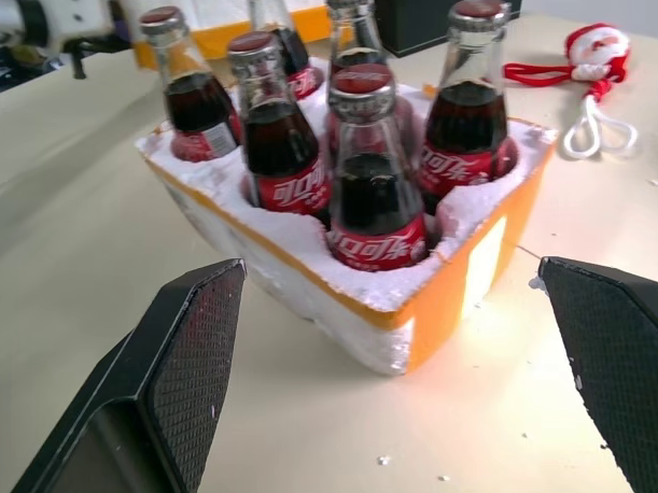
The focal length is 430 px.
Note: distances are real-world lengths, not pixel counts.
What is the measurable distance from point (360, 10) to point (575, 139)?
27.0 cm

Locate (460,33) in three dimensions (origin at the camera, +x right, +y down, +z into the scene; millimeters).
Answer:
(62, -100, 199)

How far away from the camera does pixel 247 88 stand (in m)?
0.22

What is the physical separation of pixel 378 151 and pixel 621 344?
0.13 meters

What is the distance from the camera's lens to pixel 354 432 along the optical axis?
10.21 inches

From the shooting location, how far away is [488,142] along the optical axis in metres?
0.23

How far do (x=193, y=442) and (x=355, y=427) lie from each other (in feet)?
0.69

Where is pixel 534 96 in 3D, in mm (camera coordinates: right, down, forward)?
(228, -167, 467)

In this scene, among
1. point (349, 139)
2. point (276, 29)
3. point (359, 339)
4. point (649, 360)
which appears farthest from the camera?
point (276, 29)

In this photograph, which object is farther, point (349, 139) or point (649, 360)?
point (349, 139)

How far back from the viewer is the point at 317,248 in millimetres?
221

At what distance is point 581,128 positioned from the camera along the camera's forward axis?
41.5cm

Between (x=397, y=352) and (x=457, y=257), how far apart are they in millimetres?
65

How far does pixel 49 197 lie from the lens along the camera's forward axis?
0.48m

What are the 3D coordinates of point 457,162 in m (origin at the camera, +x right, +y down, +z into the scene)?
(0.070, -0.046, 0.232)

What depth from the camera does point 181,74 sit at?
0.27 metres

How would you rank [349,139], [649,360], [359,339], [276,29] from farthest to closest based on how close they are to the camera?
[276,29], [359,339], [349,139], [649,360]

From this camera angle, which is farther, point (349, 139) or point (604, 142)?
point (604, 142)

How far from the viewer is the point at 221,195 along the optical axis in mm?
262

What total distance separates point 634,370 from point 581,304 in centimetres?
1.9

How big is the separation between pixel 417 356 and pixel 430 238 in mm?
78

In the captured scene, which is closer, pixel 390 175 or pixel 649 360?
pixel 649 360

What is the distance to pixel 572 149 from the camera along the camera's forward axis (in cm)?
39.8
